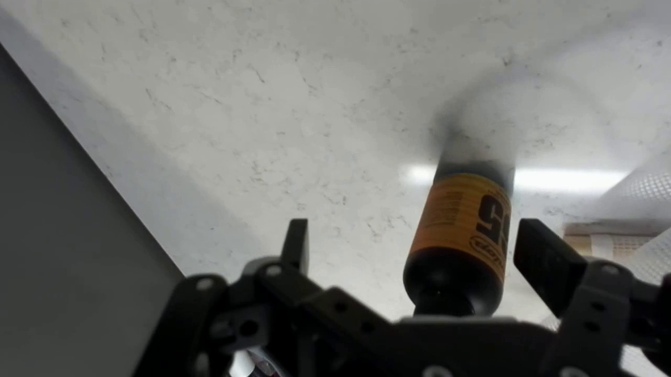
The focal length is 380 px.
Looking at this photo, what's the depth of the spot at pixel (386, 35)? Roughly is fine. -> 20 cm
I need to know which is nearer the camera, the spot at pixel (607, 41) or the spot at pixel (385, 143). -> The spot at pixel (607, 41)
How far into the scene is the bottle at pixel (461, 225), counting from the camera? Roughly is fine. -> 20 cm
